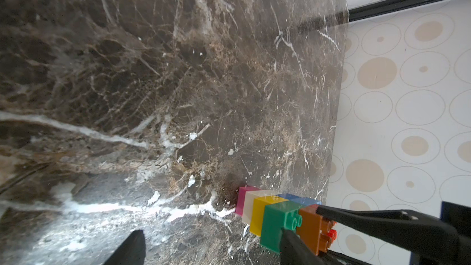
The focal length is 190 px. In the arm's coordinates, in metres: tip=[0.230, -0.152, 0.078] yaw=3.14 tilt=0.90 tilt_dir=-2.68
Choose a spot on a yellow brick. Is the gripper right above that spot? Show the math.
Yellow brick: pixel (261, 216)
Where the gripper would land: (142, 198)
Offset right in the picture ≈ 0.085 m
Offset up in the picture ≈ -0.030 m
Picture right, in the arm's axes = (cos(yaw), sin(yaw)) = (cos(3.14), sin(3.14)) = (-1.000, 0.002)
Picture up, in the arm's axes = (-sin(yaw), cos(yaw)) = (-0.002, -1.000)
Move = offset right * picture right + offset up * picture up = 0.085 * (-1.000, 0.002) + (-0.030) * (-0.002, -1.000) = (-0.085, 0.030) m
Goal = tip + move = (0.230, -0.152) + (-0.085, 0.030) = (0.145, -0.122) m
Length of the move = sqrt((-0.085)^2 + 0.030^2) = 0.090 m
Lined up (within 0.02 m)? 0.090 >= 0.02, so no
